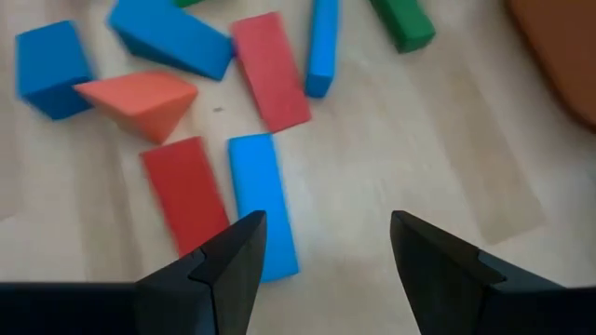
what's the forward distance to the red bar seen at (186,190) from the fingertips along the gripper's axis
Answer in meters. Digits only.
0.039
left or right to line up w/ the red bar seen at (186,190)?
left
